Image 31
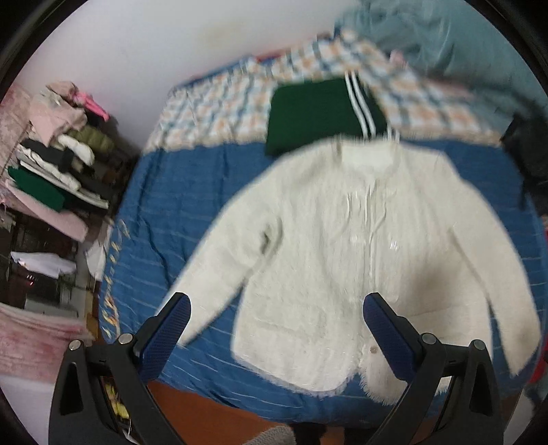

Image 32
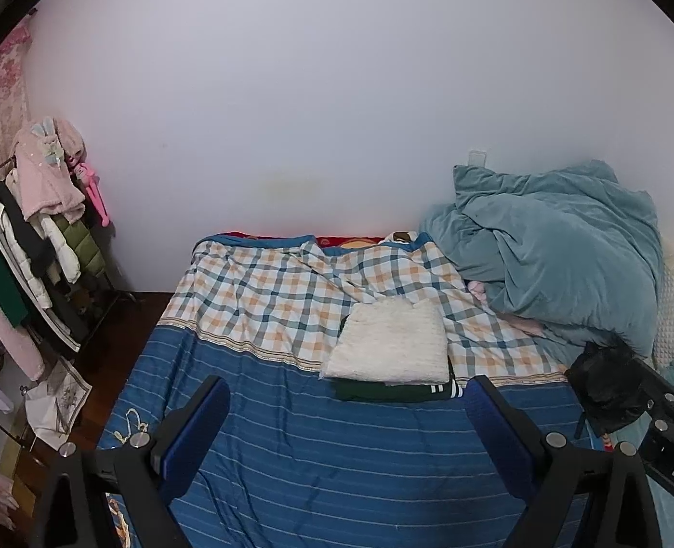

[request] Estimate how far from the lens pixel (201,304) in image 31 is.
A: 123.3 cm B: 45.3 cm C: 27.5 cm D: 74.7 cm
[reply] B: 45.3 cm
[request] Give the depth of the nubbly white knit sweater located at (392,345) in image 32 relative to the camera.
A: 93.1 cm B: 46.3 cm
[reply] A: 93.1 cm
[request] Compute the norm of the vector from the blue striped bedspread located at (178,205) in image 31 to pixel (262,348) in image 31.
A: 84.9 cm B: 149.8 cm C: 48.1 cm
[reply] C: 48.1 cm
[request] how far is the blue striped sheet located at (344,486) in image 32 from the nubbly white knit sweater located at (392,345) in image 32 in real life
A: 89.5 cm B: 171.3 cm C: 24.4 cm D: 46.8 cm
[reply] D: 46.8 cm
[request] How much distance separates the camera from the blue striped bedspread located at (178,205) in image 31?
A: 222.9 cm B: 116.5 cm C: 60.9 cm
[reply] C: 60.9 cm
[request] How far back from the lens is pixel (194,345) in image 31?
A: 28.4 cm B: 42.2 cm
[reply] B: 42.2 cm
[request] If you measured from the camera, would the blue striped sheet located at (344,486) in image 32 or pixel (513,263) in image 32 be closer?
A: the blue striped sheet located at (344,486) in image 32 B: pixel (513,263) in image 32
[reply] A: the blue striped sheet located at (344,486) in image 32
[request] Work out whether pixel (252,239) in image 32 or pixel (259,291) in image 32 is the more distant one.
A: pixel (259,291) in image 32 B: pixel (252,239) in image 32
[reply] B: pixel (252,239) in image 32
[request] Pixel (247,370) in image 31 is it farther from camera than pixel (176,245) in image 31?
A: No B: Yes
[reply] A: No
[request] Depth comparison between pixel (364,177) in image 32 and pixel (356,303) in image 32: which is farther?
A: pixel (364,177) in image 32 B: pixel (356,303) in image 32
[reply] A: pixel (364,177) in image 32
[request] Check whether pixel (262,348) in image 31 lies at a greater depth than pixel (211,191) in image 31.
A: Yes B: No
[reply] B: No
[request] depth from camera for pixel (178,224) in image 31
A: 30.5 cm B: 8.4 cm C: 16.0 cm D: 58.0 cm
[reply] D: 58.0 cm
